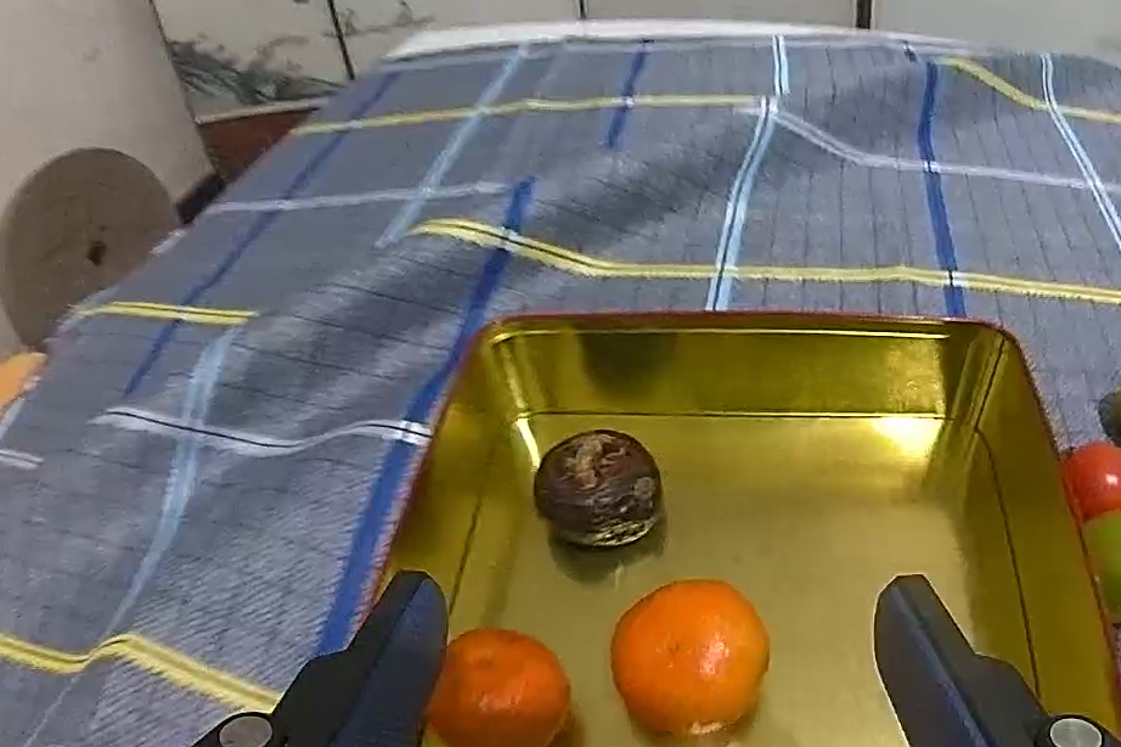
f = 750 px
Toward the blue plaid cloth at (170, 526), how far does the dark brown fruit at (596, 487) need to go in each camera direction: left/right, up/down, forward/back?

left by 17.3 cm, down by 2.5 cm, forward by 2.8 cm

Would a 6.6 cm gap between the fingers be wide enough for the dark brown fruit at (596, 487)?

yes

